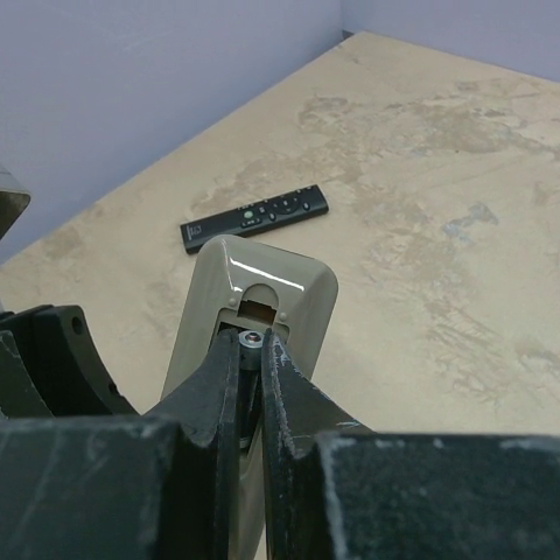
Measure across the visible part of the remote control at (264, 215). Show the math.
Physical span ≈ 14.8 cm
Edge pixels: (184, 240), (323, 197)
Apparent span = √((323 - 184)² + (240 - 197)²) = 145 px
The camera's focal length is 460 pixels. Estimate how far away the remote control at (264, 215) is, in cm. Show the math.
Depth = focal length · physical span / apparent span = 460 · 14.8 / 145 = 47.0 cm
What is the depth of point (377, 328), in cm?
38.1
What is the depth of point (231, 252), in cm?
14.8
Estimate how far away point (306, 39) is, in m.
0.688
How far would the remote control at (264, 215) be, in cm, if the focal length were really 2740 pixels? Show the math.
Depth = focal length · physical span / apparent span = 2740 · 14.8 / 145 = 279.7 cm
